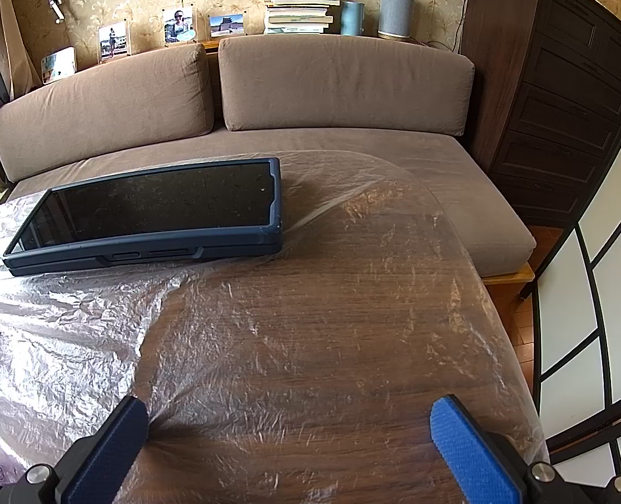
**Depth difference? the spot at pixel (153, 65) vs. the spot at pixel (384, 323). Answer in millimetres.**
around 810 millimeters

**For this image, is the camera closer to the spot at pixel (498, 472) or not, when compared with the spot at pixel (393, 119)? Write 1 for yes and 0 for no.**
1

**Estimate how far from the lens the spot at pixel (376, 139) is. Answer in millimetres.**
around 1162 millimeters

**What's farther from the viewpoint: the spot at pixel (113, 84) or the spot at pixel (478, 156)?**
the spot at pixel (478, 156)

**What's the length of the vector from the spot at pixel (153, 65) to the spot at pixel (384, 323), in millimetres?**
around 1184 millimeters

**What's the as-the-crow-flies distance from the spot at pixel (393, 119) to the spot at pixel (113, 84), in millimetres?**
around 1008 millimeters

